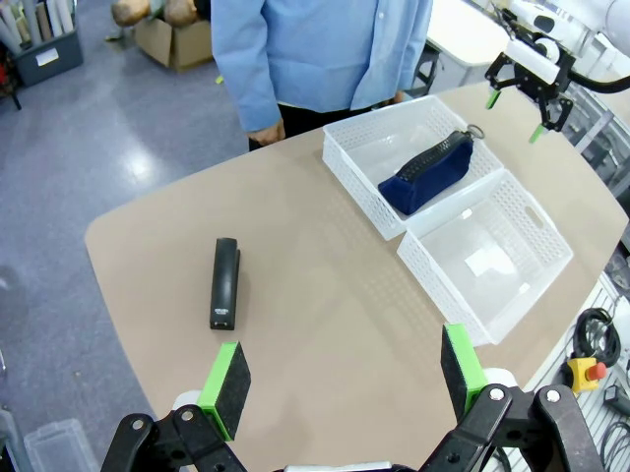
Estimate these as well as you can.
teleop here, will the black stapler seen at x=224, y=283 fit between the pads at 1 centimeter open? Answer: no
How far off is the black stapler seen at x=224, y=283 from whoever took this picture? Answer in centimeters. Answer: 43.8 centimeters
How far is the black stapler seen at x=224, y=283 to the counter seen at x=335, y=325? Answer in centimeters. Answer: 16.3 centimeters
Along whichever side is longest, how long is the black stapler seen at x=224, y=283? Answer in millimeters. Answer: 118 millimeters
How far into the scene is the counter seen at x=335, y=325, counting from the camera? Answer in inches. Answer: 19.2 inches
